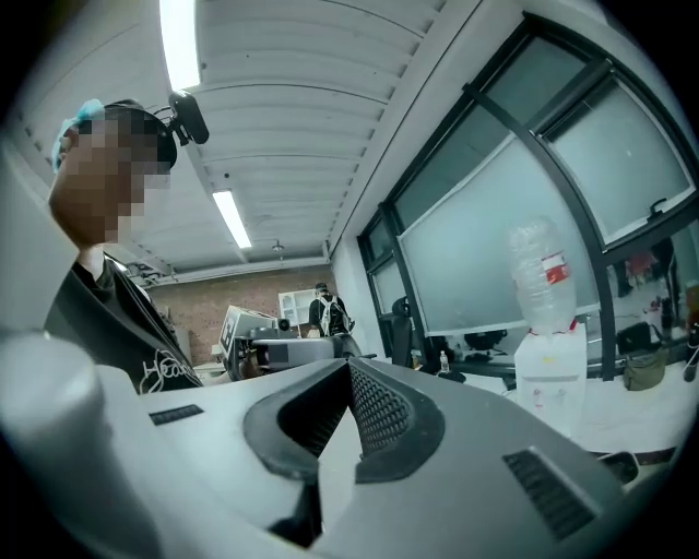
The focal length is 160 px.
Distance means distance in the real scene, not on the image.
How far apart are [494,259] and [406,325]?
0.854 metres

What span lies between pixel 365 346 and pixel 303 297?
149.5cm

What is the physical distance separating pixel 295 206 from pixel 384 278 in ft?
5.659

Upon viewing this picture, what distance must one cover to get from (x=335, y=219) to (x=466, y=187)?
7.041 ft

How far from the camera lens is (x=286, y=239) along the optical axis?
300.2cm

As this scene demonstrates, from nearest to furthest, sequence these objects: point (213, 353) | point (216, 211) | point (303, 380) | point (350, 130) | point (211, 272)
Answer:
point (303, 380), point (350, 130), point (216, 211), point (213, 353), point (211, 272)

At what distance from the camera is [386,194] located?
2075mm

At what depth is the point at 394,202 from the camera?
6.957 feet

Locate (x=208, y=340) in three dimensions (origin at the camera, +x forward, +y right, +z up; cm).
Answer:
(251.7, -276.0, -124.1)

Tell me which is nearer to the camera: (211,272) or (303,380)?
(303,380)

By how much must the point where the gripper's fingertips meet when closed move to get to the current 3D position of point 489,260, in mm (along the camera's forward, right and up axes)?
(949, 1095, 178)

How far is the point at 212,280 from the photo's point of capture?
2.935 meters

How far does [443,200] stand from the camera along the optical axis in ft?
4.421

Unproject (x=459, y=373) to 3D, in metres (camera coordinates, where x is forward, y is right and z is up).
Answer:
(1.189, 0.976, -0.871)

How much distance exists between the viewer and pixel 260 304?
9.998 feet

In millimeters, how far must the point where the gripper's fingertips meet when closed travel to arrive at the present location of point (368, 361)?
21

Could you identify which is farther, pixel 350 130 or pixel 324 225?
pixel 324 225

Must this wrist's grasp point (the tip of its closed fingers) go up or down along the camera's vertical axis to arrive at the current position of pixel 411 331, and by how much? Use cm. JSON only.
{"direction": "down", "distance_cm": 34.2}

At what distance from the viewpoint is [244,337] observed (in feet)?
0.579

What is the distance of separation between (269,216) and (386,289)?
211.0 centimetres

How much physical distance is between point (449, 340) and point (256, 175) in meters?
2.854

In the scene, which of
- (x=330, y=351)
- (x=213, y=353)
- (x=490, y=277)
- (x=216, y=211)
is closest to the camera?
(x=330, y=351)

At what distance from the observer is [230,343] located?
0.169 metres

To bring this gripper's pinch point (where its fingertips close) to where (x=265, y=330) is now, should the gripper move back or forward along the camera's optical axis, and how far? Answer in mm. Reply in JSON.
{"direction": "forward", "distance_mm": 109}

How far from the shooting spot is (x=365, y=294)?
2744 mm

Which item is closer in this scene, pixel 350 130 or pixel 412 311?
pixel 350 130

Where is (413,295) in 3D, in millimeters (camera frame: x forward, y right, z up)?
(1862, 747, -222)
